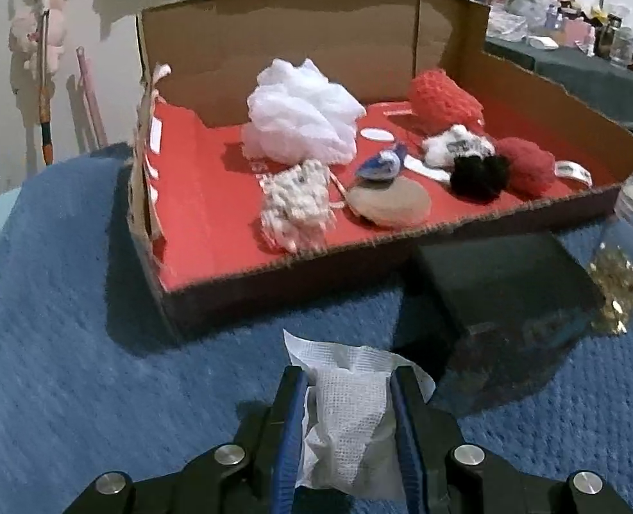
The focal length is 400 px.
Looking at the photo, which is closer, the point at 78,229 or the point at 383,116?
the point at 78,229

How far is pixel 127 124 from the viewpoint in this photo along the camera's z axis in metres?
1.126

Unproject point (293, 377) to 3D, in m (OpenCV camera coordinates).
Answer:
(-0.007, 0.035, 0.112)

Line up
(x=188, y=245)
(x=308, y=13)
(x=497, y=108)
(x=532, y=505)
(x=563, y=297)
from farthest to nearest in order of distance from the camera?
(x=497, y=108), (x=308, y=13), (x=188, y=245), (x=563, y=297), (x=532, y=505)

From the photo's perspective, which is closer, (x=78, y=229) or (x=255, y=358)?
(x=255, y=358)

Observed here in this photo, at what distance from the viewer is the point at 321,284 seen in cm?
18.9

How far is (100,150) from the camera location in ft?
1.190

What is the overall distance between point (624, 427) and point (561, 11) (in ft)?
5.748

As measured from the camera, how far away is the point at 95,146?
1.118m

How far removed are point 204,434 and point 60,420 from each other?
0.244ft

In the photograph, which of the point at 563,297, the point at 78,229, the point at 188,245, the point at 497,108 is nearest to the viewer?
the point at 563,297

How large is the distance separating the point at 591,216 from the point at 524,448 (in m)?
0.206

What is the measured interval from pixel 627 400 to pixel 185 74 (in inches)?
16.33

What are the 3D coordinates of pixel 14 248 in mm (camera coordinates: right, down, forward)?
(-240, -11, 247)

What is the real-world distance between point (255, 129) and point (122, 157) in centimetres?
15.7

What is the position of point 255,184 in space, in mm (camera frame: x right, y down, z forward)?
(-45, -53, 285)

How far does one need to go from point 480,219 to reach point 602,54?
59.83 inches

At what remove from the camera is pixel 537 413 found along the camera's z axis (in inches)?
5.75

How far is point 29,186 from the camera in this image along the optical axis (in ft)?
1.064

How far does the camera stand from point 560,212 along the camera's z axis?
21.8 centimetres

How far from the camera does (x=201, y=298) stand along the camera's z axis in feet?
0.542

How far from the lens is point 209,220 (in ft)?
0.760

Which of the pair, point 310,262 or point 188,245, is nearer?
point 310,262
